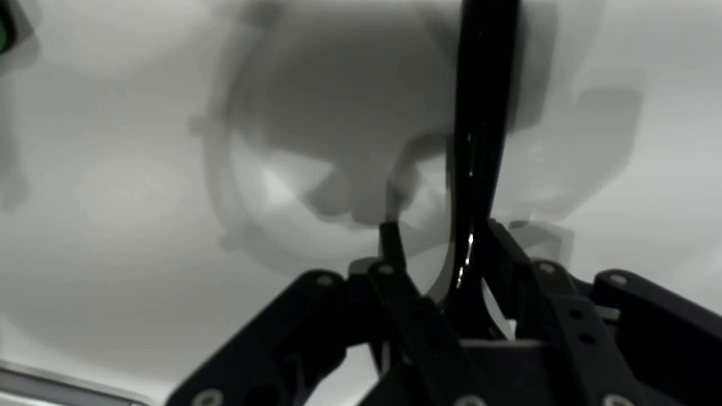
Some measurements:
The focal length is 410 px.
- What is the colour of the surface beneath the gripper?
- Pale grey or white
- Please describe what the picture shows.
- A dark robotic gripper is positioned at a long, glossy black object above a pale surface marked by several soft shadows.
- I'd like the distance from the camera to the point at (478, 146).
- 6 inches
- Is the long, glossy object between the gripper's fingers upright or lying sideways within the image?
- It appears roughly upright within the image.
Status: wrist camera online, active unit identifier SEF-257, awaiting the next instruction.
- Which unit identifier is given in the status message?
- SEF-257
